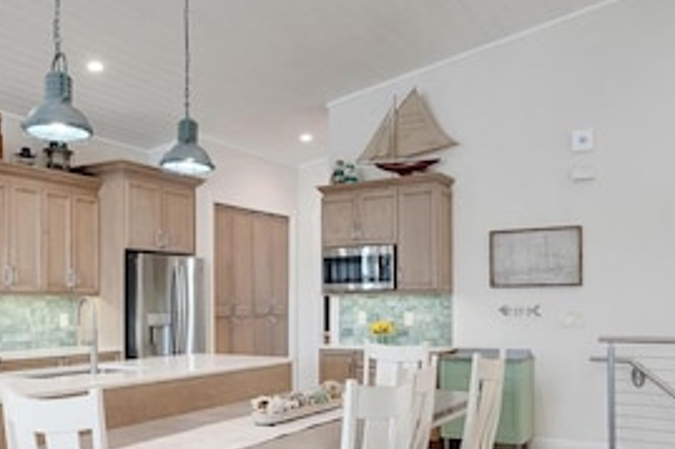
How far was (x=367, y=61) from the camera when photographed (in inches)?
224

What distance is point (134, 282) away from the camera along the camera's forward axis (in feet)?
18.6

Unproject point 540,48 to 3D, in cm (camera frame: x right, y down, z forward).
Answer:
(168, -139, 554)

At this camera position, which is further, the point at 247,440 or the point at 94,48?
the point at 94,48

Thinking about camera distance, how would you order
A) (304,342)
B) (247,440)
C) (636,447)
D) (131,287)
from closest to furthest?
(247,440)
(636,447)
(131,287)
(304,342)

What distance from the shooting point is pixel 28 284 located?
511 centimetres

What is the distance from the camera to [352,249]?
230 inches

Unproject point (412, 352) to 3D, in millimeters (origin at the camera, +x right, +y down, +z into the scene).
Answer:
(425, 742, 3511)

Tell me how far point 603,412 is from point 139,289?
4.06 m

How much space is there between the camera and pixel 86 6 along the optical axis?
14.0 feet

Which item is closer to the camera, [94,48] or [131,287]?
[94,48]

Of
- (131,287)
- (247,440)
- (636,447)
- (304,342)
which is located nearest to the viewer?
(247,440)

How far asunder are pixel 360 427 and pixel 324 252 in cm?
404

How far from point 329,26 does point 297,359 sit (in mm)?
4351

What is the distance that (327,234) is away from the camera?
600 cm

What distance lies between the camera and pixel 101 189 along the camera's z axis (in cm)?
578

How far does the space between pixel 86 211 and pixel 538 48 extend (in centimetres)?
408

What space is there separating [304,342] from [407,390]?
608 centimetres

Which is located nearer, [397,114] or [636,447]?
[636,447]

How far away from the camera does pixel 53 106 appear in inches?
113

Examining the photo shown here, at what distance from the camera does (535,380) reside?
510 cm

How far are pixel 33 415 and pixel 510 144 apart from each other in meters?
4.61

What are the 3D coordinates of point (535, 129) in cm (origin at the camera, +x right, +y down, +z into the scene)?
(165, -74, 545)
